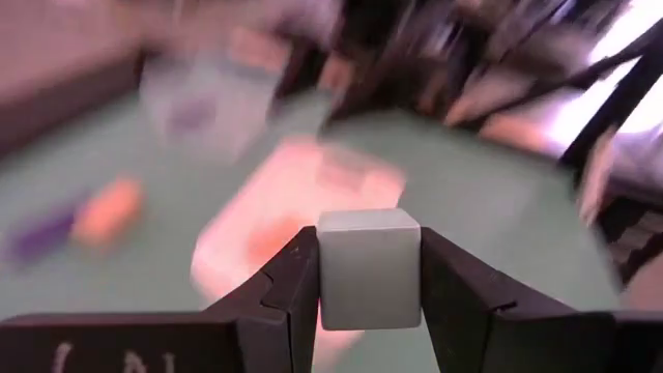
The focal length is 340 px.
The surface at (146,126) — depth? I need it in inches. approx. 19.6 inches
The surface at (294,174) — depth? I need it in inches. approx. 15.4 inches
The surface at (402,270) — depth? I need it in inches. approx. 3.7 inches
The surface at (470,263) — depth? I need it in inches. approx. 3.1 inches
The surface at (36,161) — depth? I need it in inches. approx. 16.0 inches
